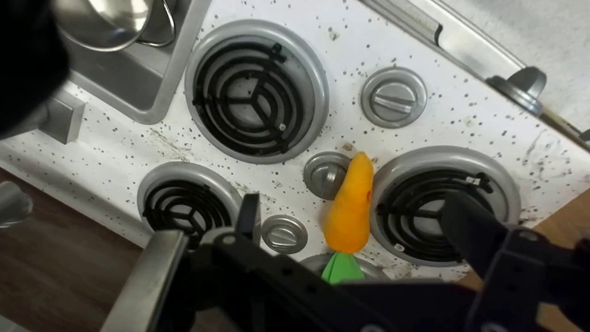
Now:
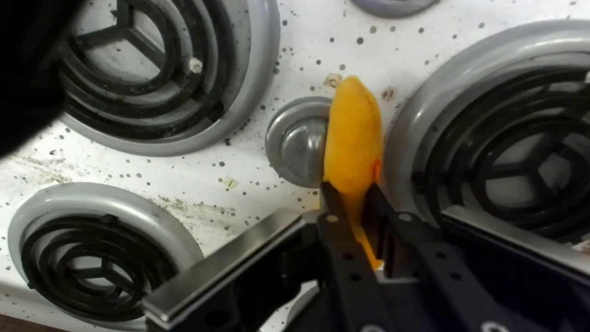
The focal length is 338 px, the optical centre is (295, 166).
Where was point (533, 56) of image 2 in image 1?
[448, 162]
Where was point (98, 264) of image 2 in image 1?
[187, 212]
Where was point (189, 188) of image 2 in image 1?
[254, 181]
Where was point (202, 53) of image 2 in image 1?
[287, 122]
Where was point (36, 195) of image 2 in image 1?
[166, 164]
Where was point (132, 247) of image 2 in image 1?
[213, 206]
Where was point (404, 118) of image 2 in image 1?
[379, 173]
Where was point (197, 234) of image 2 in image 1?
hidden
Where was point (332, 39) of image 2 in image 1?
[351, 128]
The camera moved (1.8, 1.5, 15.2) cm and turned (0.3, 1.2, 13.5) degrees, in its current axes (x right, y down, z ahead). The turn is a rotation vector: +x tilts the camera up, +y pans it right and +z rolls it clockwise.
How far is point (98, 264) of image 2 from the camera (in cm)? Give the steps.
Match in image 1: (187, 212)
Lens distortion: small
Corrected for the turn = (187, 212) rotated by (-0.3, -1.2, -13.5) degrees = (193, 239)
Parallax in x = 193 - 98 = 95 px
Pixels from centre = 193 - 295 = -102 px
Depth = (focal length · move right - pixels from centre · move ahead) / parallax = (338 · 1.8 - (-102) · 15.2) / 95 = (608.4 - (-1550.4)) / 95 = 2158.8 / 95 = 22.7 cm
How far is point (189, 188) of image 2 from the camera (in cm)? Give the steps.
Match in image 1: (254, 181)
Lens distortion: small
Corrected for the turn = (254, 181) rotated by (-0.3, -1.2, -13.5) degrees = (252, 193)
Parallax in x = 252 - 189 = 63 px
Pixels from centre = 252 - 295 = -43 px
Depth = (focal length · move right - pixels from centre · move ahead) / parallax = (338 · 1.8 - (-43) · 15.2) / 63 = (608.4 - (-653.6)) / 63 = 1262 / 63 = 20.0 cm
